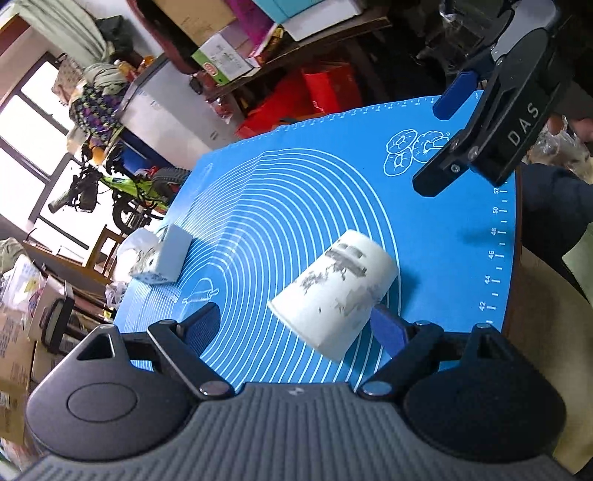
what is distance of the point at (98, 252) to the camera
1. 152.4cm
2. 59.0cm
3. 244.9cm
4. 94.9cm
1
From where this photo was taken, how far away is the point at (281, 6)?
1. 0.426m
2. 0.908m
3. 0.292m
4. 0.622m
4
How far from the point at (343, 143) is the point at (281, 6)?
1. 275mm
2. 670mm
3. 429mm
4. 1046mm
2
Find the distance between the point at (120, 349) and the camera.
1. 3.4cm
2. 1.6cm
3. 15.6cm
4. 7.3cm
4
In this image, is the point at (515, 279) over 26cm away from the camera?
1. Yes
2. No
2
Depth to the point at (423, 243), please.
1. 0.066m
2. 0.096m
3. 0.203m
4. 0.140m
3
